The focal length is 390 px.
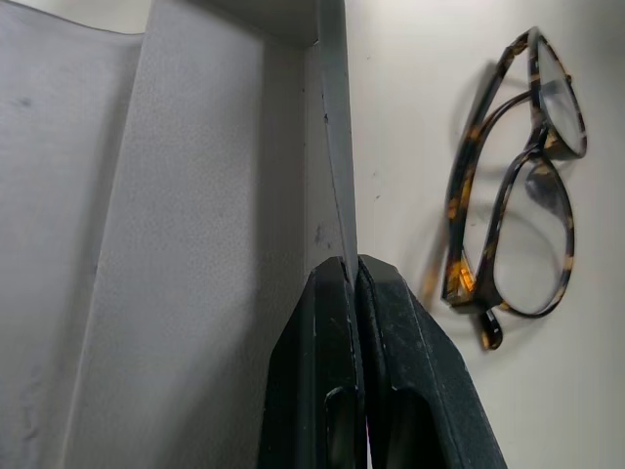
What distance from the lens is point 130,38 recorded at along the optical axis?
0.149 metres

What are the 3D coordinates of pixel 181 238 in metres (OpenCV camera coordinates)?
(-0.038, 0.001, 0.108)

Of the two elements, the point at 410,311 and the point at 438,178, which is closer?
the point at 410,311

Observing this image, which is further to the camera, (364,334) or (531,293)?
(531,293)

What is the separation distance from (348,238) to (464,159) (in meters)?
0.085

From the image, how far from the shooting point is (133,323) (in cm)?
9.4

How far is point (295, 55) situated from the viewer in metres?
0.147

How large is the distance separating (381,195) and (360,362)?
84mm

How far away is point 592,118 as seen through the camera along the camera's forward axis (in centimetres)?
16.4

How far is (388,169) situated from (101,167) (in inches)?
3.85

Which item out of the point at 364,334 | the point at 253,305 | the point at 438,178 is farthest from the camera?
the point at 438,178

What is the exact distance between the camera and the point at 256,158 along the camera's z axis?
0.127 metres

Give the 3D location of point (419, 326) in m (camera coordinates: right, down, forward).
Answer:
(0.018, 0.016, 0.066)

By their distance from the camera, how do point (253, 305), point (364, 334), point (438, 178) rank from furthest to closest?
point (438, 178) → point (253, 305) → point (364, 334)

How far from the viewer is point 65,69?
13.9cm

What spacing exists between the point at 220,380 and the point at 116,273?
0.039 m

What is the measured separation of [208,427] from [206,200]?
0.202ft

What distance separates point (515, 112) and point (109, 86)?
0.160m

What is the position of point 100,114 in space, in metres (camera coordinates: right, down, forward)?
(-0.075, -0.041, 0.130)

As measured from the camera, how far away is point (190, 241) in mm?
108

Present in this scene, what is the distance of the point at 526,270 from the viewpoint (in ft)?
0.445

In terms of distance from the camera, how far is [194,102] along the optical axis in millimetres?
126
